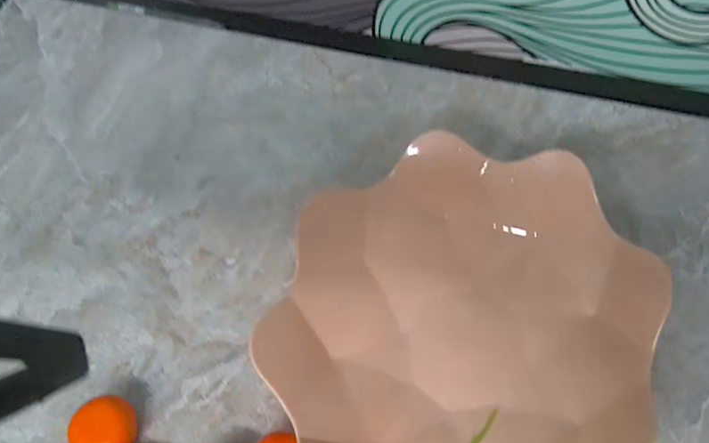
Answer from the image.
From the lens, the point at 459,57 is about 56cm away.
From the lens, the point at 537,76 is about 52cm away.
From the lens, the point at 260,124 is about 55cm away.
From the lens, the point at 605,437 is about 32cm away.
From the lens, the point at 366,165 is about 51cm away.
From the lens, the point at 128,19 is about 66cm away.
